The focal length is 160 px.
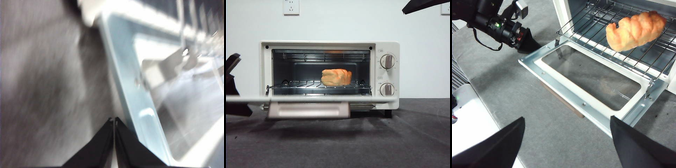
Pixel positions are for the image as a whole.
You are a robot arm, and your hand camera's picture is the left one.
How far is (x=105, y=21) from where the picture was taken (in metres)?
0.156

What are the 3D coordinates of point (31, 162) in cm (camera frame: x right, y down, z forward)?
(-5.9, 5.6, 11.5)

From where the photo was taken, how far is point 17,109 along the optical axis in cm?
11.3

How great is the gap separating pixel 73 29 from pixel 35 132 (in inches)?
3.84

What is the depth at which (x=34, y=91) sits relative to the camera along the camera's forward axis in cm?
12.2

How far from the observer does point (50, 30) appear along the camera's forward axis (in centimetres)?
13.7

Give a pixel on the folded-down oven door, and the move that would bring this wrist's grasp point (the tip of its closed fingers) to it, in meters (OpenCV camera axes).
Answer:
[140,108], offset (0.027, -0.001, 0.034)

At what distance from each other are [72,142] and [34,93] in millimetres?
52

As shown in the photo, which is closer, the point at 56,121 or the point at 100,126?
the point at 56,121

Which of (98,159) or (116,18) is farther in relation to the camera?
(116,18)

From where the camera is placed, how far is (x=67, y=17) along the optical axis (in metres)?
0.151

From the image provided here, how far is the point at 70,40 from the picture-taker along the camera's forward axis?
15.0cm

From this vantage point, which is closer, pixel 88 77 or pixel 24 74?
pixel 24 74

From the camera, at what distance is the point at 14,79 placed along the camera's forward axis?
0.114 meters

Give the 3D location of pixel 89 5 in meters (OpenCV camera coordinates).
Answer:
(-0.024, -0.076, 0.154)

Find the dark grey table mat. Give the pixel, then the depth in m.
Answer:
(42, 91), 0.126 m

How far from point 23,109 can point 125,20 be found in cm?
13.8

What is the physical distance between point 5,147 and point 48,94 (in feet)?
0.148

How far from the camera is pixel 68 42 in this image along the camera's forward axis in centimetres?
14.8
